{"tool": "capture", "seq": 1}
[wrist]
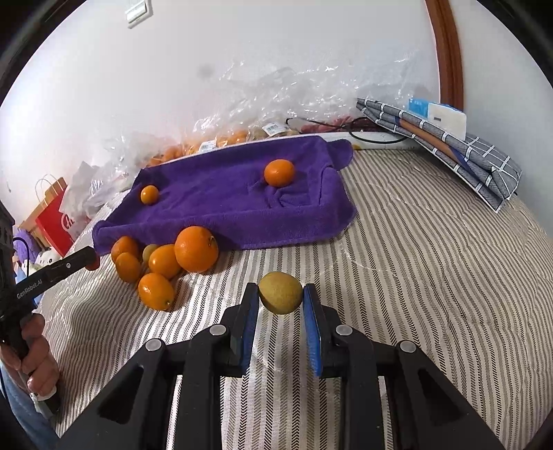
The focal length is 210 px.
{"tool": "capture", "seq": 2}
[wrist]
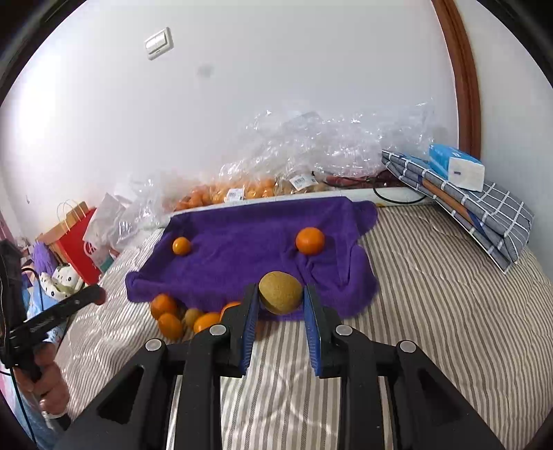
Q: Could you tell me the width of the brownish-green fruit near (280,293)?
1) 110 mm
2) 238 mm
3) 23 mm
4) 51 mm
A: 3)
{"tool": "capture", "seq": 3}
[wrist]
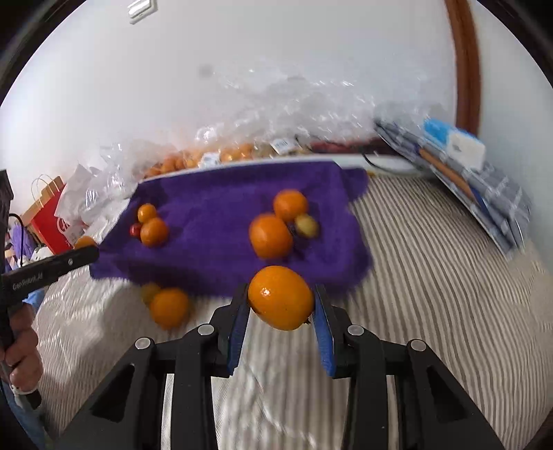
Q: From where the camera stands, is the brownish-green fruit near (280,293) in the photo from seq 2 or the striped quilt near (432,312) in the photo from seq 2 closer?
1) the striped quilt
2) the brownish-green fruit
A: 2)
